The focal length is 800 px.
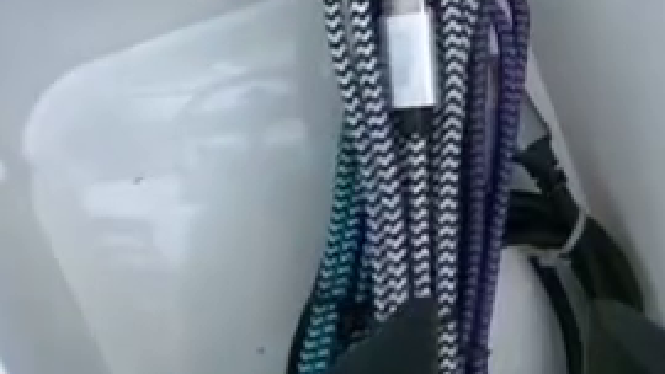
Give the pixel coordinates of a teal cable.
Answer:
[323,279]

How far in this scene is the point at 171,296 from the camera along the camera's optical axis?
17.6 cm

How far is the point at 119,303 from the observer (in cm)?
17.5

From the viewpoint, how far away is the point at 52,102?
6.71 inches

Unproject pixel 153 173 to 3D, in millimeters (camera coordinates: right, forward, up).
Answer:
(-37, 174, 3)

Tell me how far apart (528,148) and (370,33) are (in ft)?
0.17

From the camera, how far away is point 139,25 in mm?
165

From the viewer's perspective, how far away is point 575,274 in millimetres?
180

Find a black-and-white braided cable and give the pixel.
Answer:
(415, 18)

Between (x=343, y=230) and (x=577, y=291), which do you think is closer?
(x=343, y=230)

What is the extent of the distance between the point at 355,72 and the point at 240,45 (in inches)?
1.56

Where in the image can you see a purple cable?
(501,116)

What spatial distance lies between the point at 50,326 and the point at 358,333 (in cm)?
6.2

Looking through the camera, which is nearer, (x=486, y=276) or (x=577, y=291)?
(x=486, y=276)

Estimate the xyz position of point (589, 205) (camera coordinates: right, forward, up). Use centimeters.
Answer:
(6.1, 18.3, -0.4)

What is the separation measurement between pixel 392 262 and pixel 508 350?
0.06 meters

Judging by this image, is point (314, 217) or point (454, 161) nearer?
point (454, 161)

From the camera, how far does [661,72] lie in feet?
0.49

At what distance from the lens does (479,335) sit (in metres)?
0.15

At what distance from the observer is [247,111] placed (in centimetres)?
17.6
